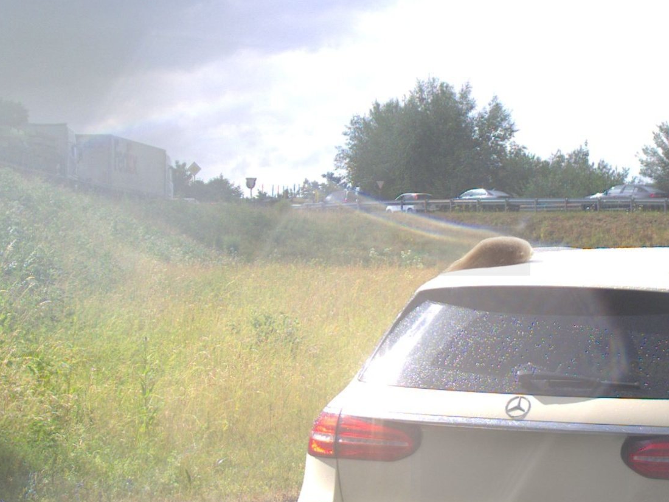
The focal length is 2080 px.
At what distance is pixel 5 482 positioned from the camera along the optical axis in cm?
1228

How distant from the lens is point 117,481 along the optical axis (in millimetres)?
13108

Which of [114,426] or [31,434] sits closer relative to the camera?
[31,434]

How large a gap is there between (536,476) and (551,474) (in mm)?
82

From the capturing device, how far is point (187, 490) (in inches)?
525

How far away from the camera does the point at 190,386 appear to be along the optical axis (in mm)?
19064

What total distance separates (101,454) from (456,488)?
24.6 feet

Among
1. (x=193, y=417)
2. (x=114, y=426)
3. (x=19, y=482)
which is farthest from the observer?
(x=193, y=417)

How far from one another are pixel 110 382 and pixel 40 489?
4.73 metres

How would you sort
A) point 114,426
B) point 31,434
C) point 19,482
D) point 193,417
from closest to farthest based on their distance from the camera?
point 19,482, point 31,434, point 114,426, point 193,417

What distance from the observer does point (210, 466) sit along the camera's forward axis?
1448 centimetres

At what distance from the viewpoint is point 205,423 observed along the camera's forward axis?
56.4 feet

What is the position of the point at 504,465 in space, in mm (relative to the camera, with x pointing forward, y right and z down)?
(6403, 520, 653)

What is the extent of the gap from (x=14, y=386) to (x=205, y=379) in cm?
450

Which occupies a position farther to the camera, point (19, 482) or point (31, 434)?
point (31, 434)

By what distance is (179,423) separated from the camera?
57.6 feet

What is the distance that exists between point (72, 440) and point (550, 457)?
7.74m

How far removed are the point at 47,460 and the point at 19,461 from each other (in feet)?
1.13

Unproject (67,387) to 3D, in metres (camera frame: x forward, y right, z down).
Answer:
(16.27, -2.10, 1.07)

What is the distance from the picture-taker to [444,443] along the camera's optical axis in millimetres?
6495

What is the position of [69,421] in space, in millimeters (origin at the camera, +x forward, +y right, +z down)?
(14609, -1869, 1192)

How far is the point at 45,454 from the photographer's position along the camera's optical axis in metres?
13.3

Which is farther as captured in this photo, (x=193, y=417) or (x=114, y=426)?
(x=193, y=417)
